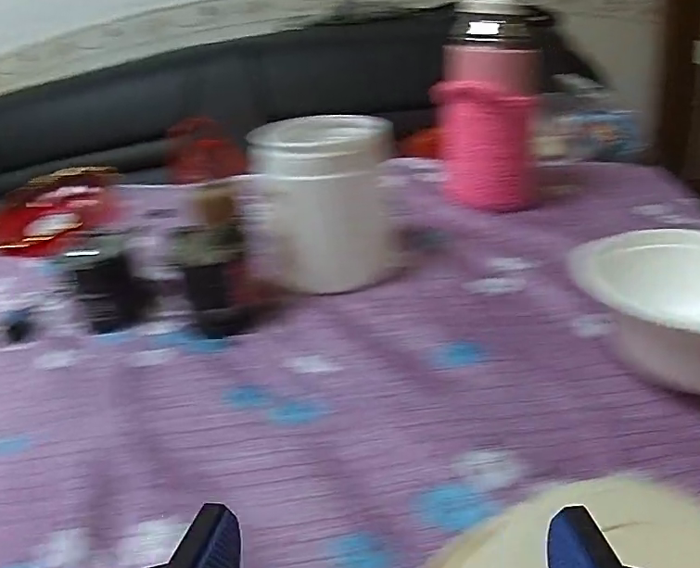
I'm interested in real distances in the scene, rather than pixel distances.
A straight line from point (438, 338) to point (630, 128) would be 38.2 inches long.
The image puts point (463, 242) at a depth of 17.3 inches.
The distance between the lens and point (268, 297) is 14.9 inches.
By my estimate, point (438, 338) is 13.1 inches from the camera.
Relative to the camera, point (181, 148) sits at a depth of 36.4 inches.
In terms of distance to the camera, between point (191, 372) and point (630, 128) the larger belongs to point (630, 128).
In camera coordinates, point (684, 88) has a depth of 52.1 inches.
